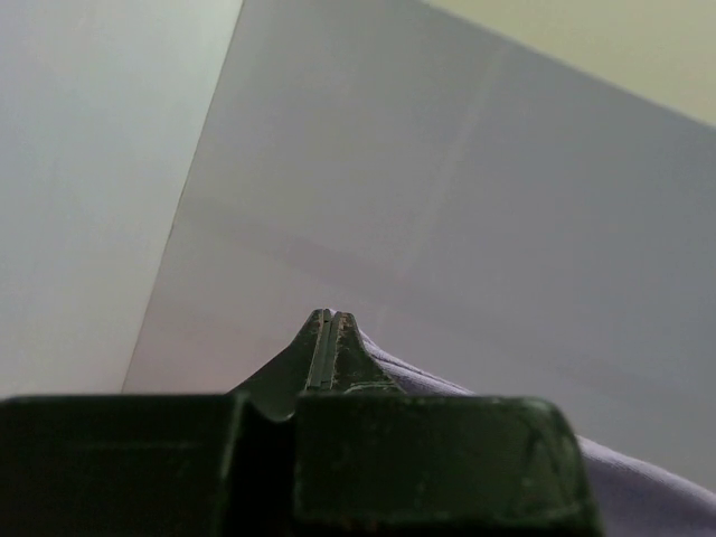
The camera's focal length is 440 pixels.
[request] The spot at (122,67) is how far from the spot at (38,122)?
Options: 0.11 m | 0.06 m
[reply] 0.11 m
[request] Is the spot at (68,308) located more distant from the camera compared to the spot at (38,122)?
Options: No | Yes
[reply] Yes
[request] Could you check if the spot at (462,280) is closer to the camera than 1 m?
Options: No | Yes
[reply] Yes
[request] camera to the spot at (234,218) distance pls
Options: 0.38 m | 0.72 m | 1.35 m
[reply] 0.72 m
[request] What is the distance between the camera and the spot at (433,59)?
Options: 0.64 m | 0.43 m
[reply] 0.64 m
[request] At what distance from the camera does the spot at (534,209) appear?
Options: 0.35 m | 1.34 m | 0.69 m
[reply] 0.69 m
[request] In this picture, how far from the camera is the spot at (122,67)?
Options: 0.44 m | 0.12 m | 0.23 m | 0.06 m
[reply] 0.44 m
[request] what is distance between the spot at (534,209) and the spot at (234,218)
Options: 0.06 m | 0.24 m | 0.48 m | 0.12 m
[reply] 0.48 m
